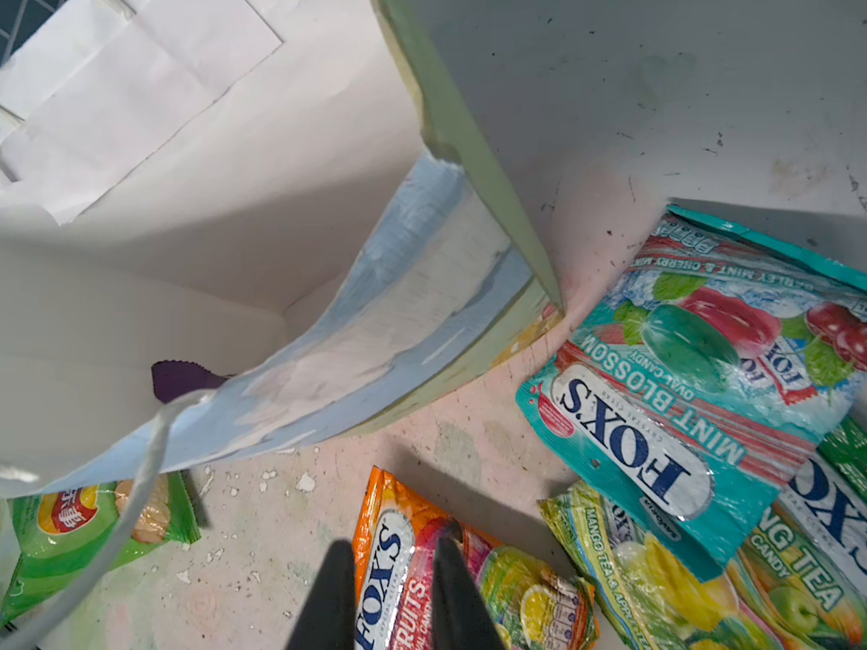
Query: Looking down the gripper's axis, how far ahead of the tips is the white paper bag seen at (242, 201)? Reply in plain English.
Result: In the gripper's forward direction, the gap from the tips to the white paper bag measures 19.8 cm.
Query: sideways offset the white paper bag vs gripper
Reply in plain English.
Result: Lining my fingers up with the white paper bag takes a sideways move of 7.7 cm left.
